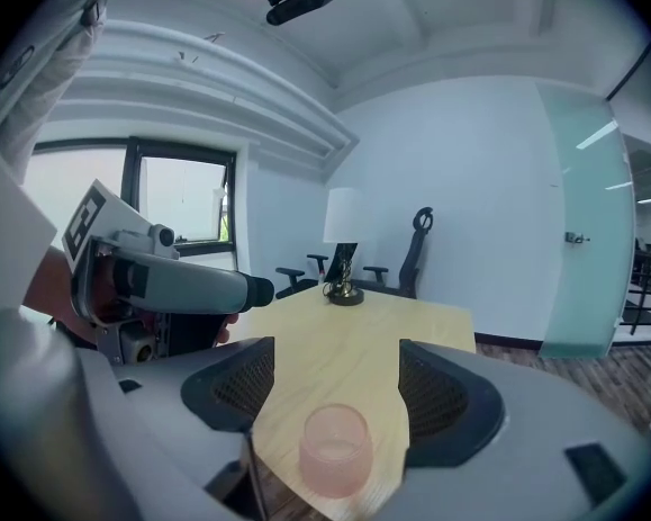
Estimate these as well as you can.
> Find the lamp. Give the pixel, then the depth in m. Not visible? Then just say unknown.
343,219, 0.5 meters
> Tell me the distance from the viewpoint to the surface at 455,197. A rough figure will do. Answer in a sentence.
In camera coordinates, the surface at 455,197 has a depth of 1.1 meters.
